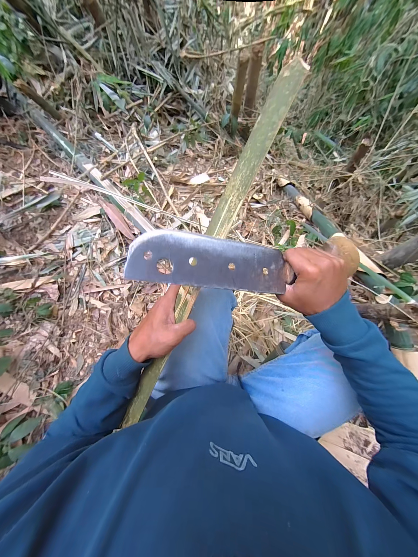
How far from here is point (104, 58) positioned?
1.22 m

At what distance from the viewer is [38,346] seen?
0.72 m

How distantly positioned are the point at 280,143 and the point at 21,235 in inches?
89.71

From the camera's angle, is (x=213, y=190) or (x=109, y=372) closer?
(x=109, y=372)

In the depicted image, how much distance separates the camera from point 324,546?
0.15 m

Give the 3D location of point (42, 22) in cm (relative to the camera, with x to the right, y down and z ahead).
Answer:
(-91.3, -140.9, 107.1)

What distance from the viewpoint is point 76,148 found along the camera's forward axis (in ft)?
3.45

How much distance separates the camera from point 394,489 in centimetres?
21.5

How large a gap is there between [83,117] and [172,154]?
1.783ft

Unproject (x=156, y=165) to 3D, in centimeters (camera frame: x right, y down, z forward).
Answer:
(-31.3, -67.7, 116.4)

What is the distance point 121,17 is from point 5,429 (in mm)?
2165

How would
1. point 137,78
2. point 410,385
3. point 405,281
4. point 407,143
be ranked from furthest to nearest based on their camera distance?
point 137,78 > point 407,143 > point 405,281 > point 410,385

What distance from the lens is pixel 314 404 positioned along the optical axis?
36.9 centimetres

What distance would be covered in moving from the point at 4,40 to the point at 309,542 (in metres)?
2.26

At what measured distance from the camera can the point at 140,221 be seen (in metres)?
0.88

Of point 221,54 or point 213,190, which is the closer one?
point 213,190

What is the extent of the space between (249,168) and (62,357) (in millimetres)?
876

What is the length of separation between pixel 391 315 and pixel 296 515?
629 mm

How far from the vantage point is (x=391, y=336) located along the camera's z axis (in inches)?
27.34

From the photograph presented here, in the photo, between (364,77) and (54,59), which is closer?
(54,59)

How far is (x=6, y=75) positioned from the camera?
1.04m

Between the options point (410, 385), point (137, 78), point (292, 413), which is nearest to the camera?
point (410, 385)

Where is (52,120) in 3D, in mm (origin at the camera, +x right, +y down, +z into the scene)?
(-942, -954, 1172)
